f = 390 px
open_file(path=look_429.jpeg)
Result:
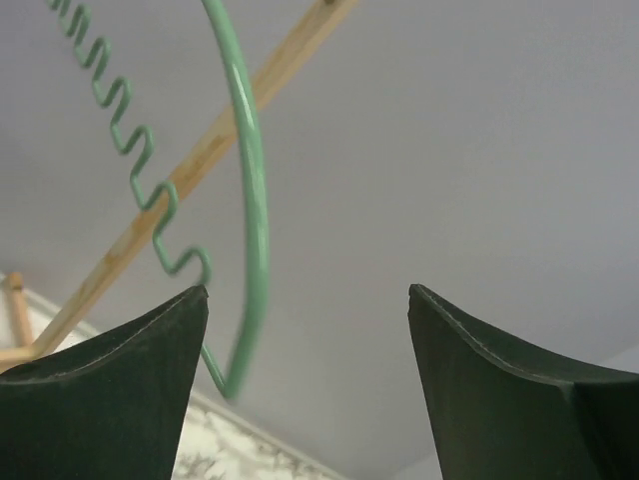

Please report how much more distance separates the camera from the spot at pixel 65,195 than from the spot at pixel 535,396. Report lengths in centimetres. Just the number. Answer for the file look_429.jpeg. 44.9
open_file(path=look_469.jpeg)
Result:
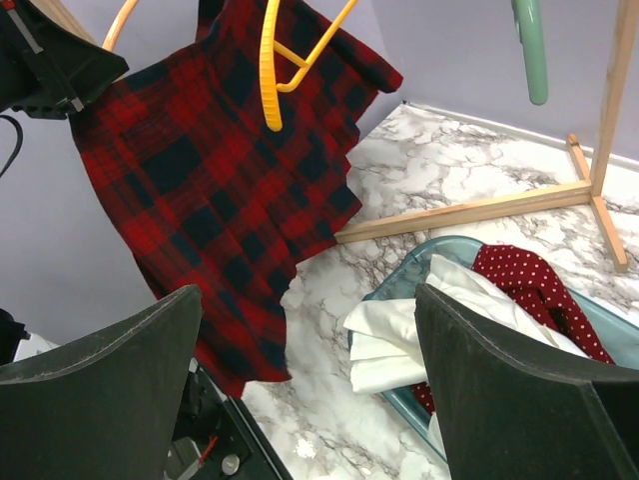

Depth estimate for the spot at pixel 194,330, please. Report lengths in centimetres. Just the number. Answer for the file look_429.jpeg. 13.2
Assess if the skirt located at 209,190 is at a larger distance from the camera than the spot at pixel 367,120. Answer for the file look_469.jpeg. No
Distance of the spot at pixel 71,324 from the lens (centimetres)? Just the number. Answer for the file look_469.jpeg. 75.1
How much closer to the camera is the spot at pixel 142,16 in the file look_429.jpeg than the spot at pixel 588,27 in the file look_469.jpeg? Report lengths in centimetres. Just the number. 14.1
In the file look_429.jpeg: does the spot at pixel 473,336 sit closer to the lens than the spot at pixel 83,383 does No
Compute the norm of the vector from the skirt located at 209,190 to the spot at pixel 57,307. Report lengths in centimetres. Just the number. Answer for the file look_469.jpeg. 49.0
